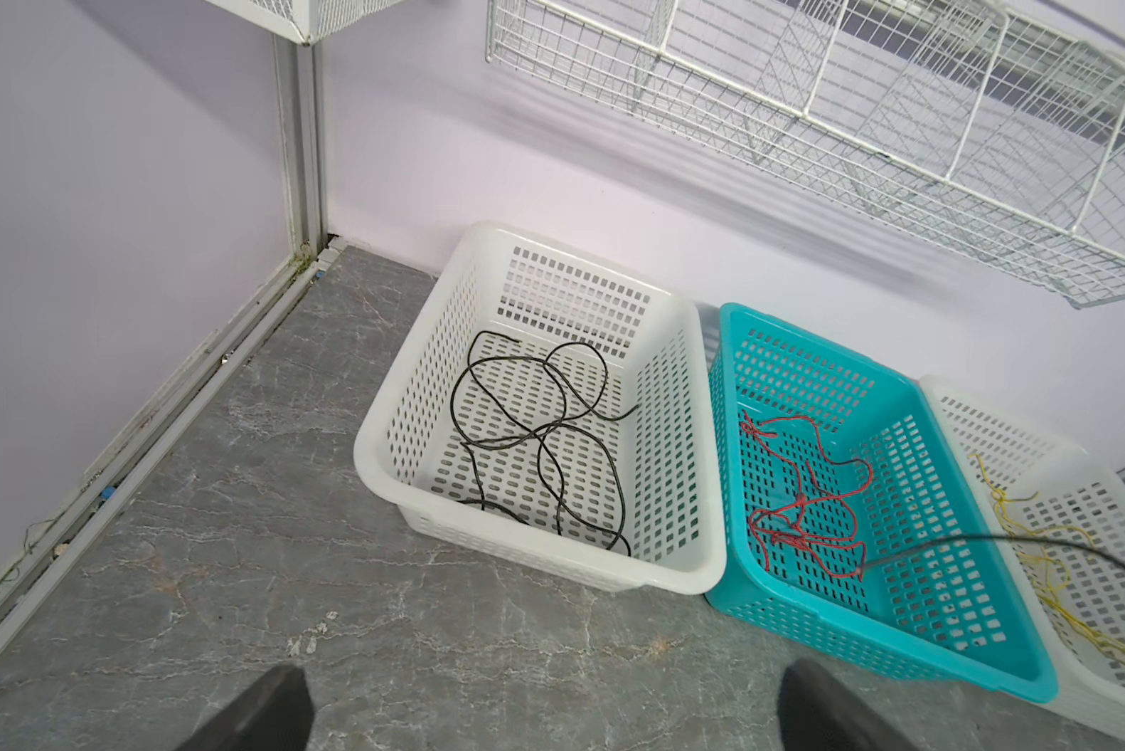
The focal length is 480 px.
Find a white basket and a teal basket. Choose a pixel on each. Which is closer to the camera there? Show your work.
White basket: pixel (519, 286), depth ≈ 55.5 cm
Teal basket: pixel (931, 618), depth ≈ 43.4 cm
Compare the depths: 43.4 < 55.5
Answer: teal basket
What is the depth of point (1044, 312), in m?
0.570
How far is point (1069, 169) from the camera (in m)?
0.469
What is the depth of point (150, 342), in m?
0.422
